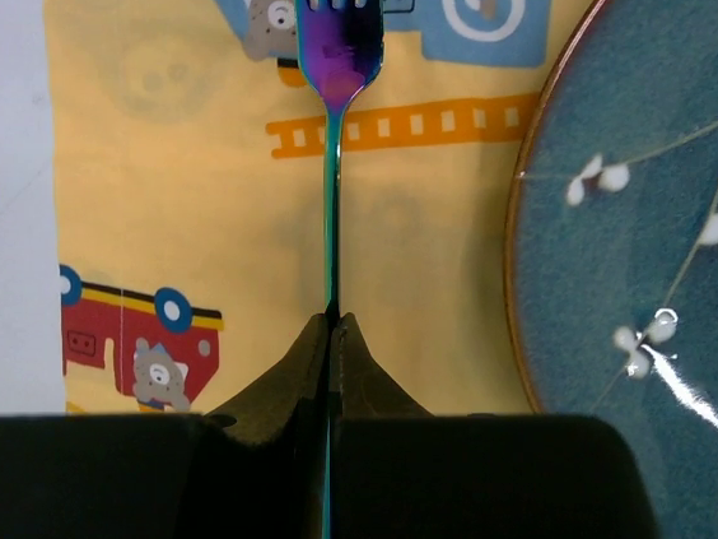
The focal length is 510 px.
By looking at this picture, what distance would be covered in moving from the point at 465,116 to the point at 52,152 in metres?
0.16

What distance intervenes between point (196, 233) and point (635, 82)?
0.488 ft

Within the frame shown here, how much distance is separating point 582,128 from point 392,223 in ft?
0.21

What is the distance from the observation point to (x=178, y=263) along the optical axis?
0.19m

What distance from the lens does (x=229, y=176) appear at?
18.0 cm

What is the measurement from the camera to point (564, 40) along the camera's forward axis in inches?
5.68

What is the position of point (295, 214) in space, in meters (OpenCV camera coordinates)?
(-0.022, -0.019, 0.176)

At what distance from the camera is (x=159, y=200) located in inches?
7.47

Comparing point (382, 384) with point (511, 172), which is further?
point (511, 172)

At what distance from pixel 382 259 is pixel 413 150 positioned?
0.04 meters

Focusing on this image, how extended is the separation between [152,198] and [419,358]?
117 mm

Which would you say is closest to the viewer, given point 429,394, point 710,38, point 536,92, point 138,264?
point 710,38

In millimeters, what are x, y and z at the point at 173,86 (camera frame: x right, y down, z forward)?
(-67, -66, 179)

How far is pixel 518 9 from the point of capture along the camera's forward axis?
14.6 centimetres

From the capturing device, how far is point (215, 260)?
188 mm

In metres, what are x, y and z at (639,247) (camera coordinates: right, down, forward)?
(0.077, -0.006, 0.138)

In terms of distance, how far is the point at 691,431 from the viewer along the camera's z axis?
144 mm

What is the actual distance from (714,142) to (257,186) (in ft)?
0.45

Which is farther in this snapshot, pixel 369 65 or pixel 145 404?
pixel 145 404

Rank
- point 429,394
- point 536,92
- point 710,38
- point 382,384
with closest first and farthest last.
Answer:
point 382,384 → point 710,38 → point 536,92 → point 429,394

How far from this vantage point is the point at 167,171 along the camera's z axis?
18.6 centimetres

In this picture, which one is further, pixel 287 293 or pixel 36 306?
pixel 36 306

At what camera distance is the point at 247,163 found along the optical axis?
0.18 metres
